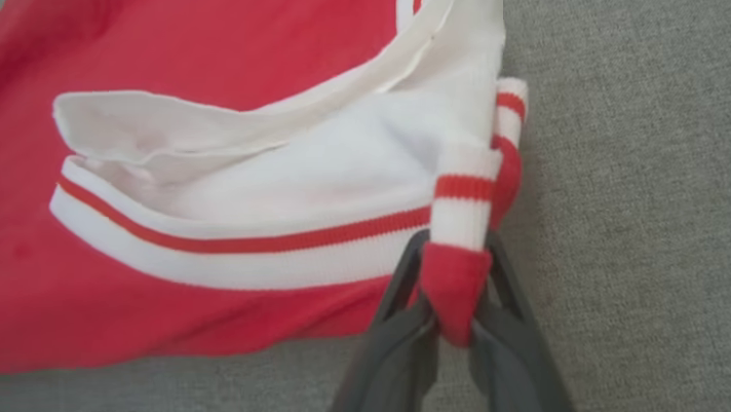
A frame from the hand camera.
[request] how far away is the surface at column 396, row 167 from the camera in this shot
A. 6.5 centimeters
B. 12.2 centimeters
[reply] B.
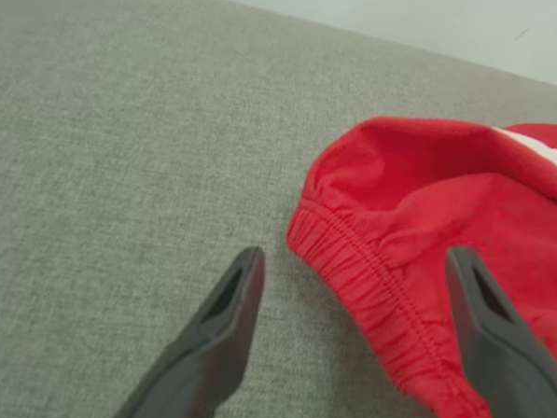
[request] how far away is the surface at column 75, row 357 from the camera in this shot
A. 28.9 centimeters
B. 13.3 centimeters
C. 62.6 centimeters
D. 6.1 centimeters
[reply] B.
